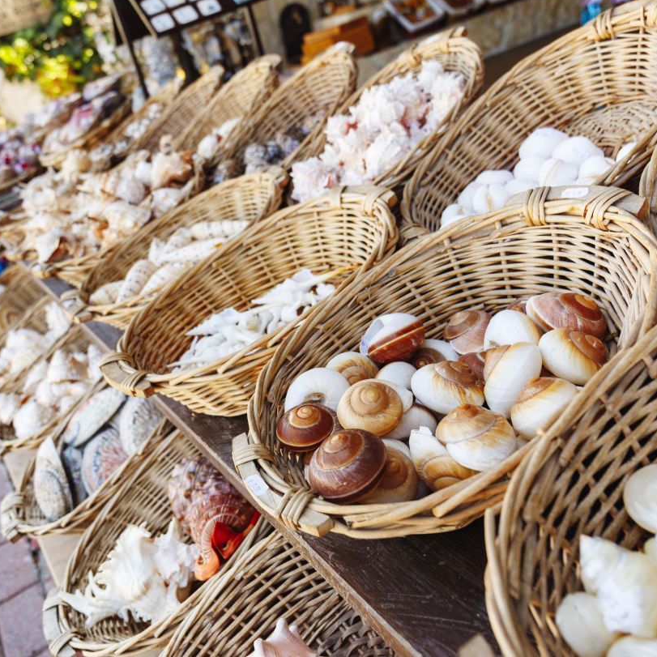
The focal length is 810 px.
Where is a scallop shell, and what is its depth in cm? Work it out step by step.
Location: (50, 482)
Endpoints: (45, 439), (56, 519)
Size in the image = sqrt((56 - 45)**2 + (519 - 439)**2) = 81 px
Physical size ~ 11.7 cm
Distance = focal length * physical size / size in the image = 810 * 11.7 / 81 = 117.0 cm
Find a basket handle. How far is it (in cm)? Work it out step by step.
Location: (268, 500)
Endpoints: (232, 446), (324, 535)
Size in the image = sqrt((324 - 232)**2 + (535 - 446)**2) = 128 px
Physical size ~ 9.0 cm
Distance = focal length * physical size / size in the image = 810 * 9.0 / 128 = 57.0 cm
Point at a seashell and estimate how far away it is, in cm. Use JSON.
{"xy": [625, 586], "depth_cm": 45.4}
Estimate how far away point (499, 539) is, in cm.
46.4
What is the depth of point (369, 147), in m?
1.116
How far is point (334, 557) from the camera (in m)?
0.614
